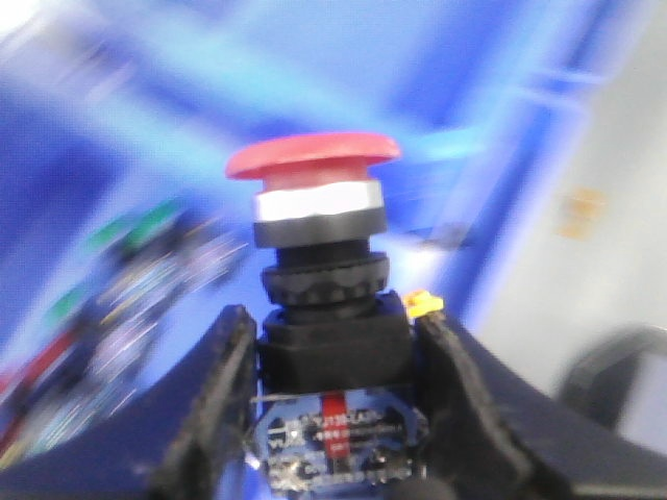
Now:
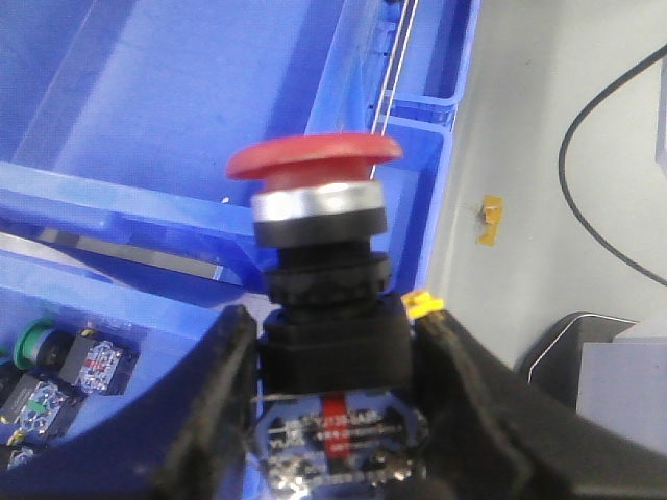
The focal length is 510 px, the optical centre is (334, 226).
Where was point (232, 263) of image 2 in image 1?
hidden
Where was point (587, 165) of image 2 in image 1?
out of view
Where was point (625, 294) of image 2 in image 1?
out of view
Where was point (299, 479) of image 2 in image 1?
moved
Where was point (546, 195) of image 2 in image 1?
[645, 199]
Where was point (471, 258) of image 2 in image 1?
[549, 249]
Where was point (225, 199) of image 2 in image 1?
hidden
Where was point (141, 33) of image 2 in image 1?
out of view
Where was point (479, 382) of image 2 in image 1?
on the gripper
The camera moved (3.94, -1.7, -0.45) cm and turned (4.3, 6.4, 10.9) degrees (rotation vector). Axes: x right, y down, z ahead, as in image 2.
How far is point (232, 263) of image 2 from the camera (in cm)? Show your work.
In image 1: hidden, so can't triangulate
Depth by eye ≈ 34.3 cm
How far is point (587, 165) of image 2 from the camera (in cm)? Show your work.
In image 1: out of view, so can't triangulate
Depth by eye ≈ 127.1 cm
